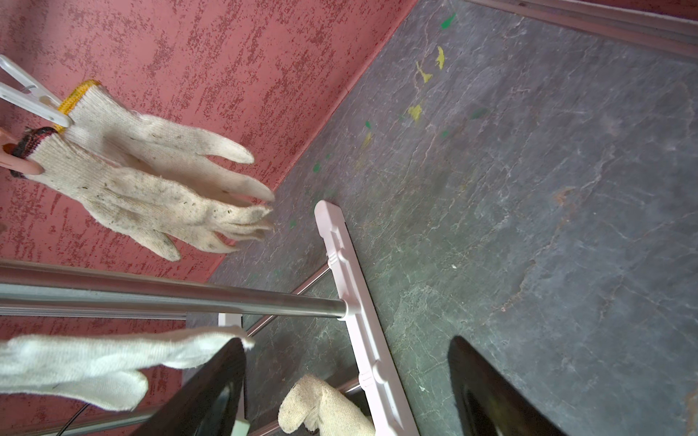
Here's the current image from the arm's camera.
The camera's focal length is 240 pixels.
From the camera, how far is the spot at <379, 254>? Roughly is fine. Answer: 15 inches
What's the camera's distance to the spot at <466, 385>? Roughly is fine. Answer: 3 inches
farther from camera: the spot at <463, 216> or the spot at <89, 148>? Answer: The spot at <463, 216>
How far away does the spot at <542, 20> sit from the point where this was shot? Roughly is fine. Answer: 13 inches
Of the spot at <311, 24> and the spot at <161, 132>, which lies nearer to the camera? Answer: The spot at <161, 132>
